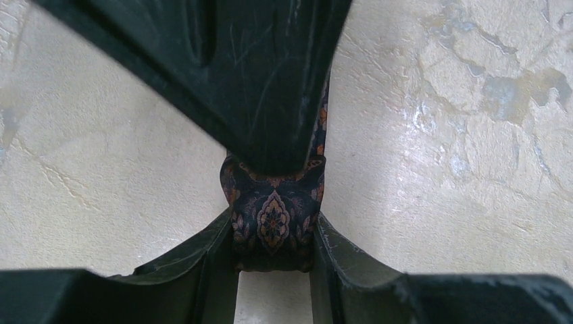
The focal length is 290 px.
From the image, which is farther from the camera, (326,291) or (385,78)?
(385,78)

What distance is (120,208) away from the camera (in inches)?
6.26

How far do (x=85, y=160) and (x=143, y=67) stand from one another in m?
0.137

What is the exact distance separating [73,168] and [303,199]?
13.4cm

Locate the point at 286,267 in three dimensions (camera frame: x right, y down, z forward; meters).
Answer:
(-0.001, 0.041, 0.115)

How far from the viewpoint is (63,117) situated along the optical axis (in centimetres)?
16.2

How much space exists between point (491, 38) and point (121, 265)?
0.238 metres

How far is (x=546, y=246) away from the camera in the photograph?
0.152 m

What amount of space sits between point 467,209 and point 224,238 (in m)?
0.129

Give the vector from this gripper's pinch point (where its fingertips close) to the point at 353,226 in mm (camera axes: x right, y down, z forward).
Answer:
(41, 9, 7)

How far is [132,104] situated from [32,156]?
0.204 ft

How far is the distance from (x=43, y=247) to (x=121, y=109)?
0.281ft

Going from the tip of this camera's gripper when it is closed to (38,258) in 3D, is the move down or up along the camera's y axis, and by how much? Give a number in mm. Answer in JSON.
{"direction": "down", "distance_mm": 27}

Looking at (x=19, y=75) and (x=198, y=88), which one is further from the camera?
(x=19, y=75)

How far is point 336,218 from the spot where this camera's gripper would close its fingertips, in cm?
3.3

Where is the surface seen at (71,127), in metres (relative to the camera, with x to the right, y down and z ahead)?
(-0.123, -0.020, 0.162)

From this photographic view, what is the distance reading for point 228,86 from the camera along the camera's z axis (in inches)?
2.42

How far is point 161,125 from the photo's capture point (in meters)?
0.162

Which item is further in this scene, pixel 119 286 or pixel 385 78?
pixel 385 78

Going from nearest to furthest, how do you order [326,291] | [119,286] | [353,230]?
[119,286]
[326,291]
[353,230]

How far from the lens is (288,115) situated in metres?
0.067

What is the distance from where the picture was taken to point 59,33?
16.6 centimetres

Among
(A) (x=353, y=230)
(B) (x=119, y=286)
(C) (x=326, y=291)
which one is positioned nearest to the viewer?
(B) (x=119, y=286)

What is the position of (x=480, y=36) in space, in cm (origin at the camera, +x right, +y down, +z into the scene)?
(10.6, -7.0, 16.0)

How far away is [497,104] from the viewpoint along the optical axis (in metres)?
0.157

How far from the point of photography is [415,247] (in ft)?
0.504

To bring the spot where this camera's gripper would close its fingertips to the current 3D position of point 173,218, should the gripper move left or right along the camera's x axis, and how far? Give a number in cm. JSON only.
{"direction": "left", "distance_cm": 5.6}
